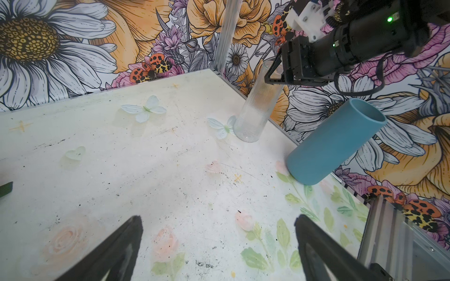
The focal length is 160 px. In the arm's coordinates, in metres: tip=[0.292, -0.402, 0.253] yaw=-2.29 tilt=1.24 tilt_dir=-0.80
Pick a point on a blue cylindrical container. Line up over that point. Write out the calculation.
Blue cylindrical container: at (333, 143)
Spot straight below the gripper: (183, 271)
Gap right in the picture ≈ 0.278 m
Gap up in the picture ≈ 0.191 m
Picture right, in the arm's axes = (cos(yaw), sin(yaw)) = (cos(-2.29), sin(-2.29)) = (-0.659, -0.752)
Picture up, in the arm's axes = (-sin(yaw), cos(yaw)) = (0.752, -0.659)
Move = gap right · picture right + gap up · picture up = 0.278 · (-0.659, -0.752) + 0.191 · (0.752, -0.659) = (-0.040, -0.335) m
Target = tip + move = (0.292, -0.402) + (-0.040, -0.335) = (0.252, -0.737) m
Length of the move = √((-0.040)² + (-0.335)²) = 0.337 m
Lined up already (within 0.02 m)? 0.337 ≥ 0.02, so no
